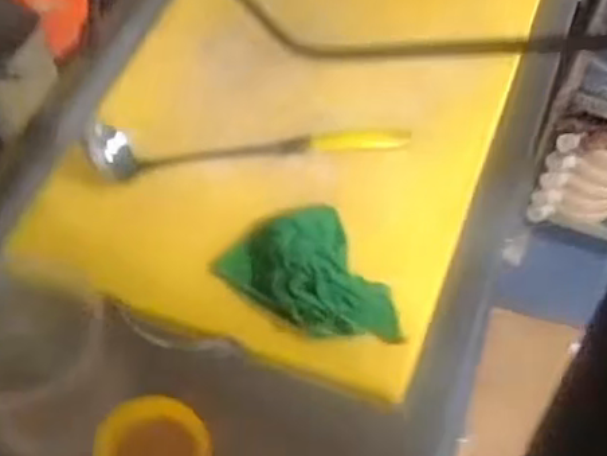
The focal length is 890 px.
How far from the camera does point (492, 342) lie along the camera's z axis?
5.250 ft

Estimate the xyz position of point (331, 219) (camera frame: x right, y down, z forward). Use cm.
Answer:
(2.6, -0.8, 84.1)

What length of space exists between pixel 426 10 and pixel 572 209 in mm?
612

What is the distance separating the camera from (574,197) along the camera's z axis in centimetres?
151.8

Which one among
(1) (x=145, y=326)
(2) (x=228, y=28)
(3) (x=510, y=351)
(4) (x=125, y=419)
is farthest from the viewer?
(3) (x=510, y=351)

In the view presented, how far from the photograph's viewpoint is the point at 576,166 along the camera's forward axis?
1.471 meters

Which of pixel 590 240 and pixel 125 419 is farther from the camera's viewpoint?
pixel 590 240

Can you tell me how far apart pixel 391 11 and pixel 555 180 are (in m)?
0.563

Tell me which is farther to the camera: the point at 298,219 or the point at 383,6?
the point at 383,6

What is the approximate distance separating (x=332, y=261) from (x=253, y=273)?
8.3cm

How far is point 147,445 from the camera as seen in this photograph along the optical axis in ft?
2.424

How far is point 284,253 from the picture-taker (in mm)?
817

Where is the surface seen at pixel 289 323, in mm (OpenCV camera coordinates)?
(-13, 86, 799)

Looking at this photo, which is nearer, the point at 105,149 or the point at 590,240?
the point at 105,149

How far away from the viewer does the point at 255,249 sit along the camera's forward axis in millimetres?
848

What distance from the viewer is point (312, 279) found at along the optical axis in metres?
0.797

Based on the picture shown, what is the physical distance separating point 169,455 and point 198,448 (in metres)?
0.024

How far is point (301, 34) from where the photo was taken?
1035mm

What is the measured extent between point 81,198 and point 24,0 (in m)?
0.208

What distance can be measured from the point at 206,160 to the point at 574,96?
0.760 m

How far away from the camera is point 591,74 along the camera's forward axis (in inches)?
56.05

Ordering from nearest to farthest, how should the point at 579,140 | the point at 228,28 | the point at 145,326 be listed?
the point at 145,326 < the point at 228,28 < the point at 579,140

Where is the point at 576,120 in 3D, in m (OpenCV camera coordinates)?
(0.456, -0.179, 1.466)
